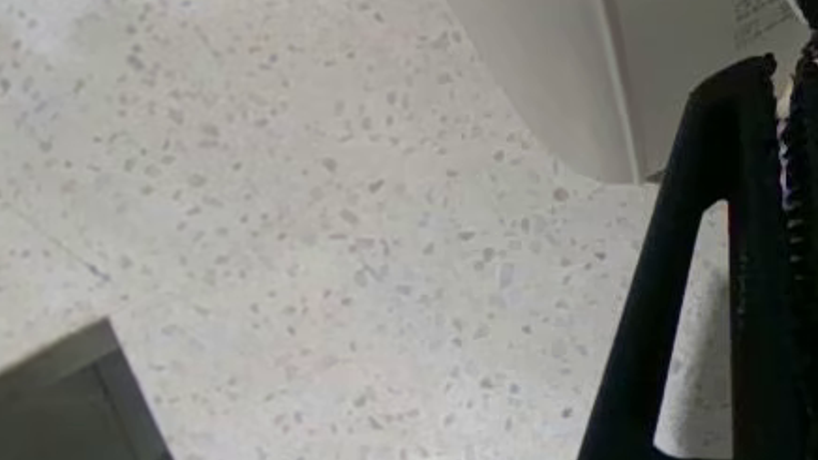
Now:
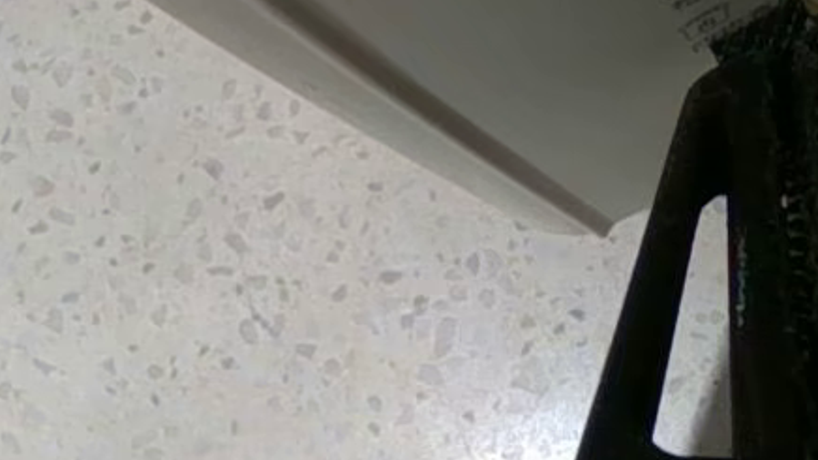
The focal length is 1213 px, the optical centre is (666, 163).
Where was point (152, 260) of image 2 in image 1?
[285, 230]
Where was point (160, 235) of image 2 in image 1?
[291, 212]
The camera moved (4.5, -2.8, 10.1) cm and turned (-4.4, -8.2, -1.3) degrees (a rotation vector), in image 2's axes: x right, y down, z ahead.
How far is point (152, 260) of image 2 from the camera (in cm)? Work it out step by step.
Same point in image 1: (285, 230)
Lens distortion: small
With the camera's turn undone = (285, 230) rotated by (4.4, 8.2, 1.3) degrees = (469, 130)
Disparity in x = 469 − 152 = 317 px
Pixels from centre = 469 − 666 = -197 px
Depth = (focal length × move right − pixels from centre × move ahead) / disparity = (1213 × 4.5 − (-197) × 10.1) / 317 = (5458.5 − (-1989.7)) / 317 = 7448.2 / 317 = 23.5 cm
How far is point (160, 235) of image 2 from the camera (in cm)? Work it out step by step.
Same point in image 1: (291, 212)
Lens distortion: small
With the camera's turn undone = (291, 212) rotated by (4.4, 8.2, 1.3) degrees = (474, 112)
Disparity in x = 474 − 160 = 314 px
Pixels from centre = 474 − 666 = -192 px
Depth = (focal length × move right − pixels from centre × move ahead) / disparity = (1213 × 4.5 − (-192) × 10.1) / 314 = (5458.5 − (-1939.2)) / 314 = 7397.7 / 314 = 23.6 cm
